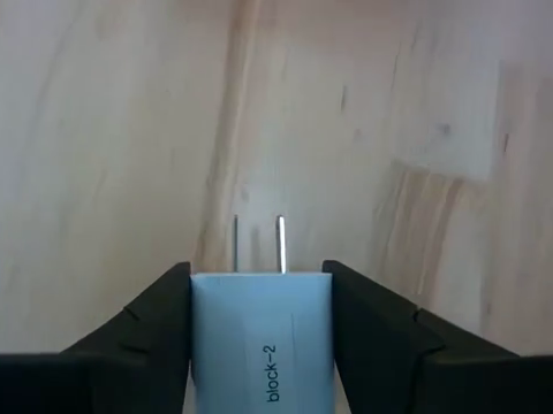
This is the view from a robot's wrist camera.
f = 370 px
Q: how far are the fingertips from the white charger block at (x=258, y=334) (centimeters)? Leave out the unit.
2.3
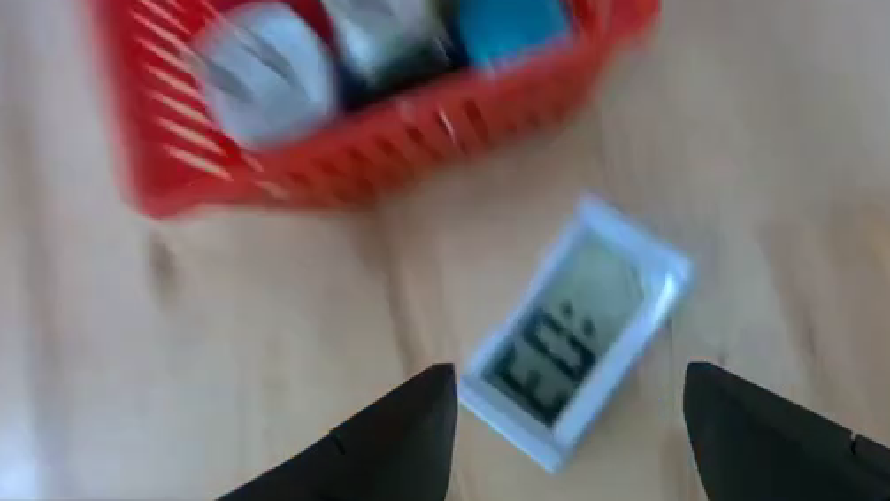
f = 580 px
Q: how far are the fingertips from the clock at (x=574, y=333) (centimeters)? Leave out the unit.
2.9
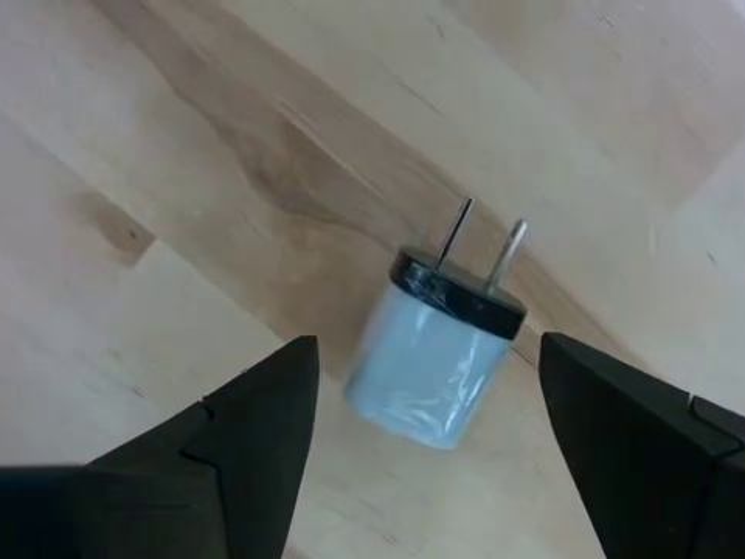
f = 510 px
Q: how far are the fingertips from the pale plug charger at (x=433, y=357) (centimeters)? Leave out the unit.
0.5
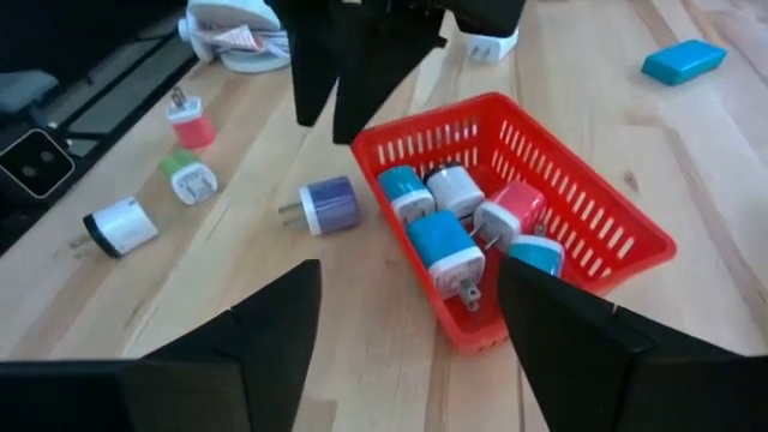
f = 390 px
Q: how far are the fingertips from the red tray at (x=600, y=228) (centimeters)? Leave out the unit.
14.0
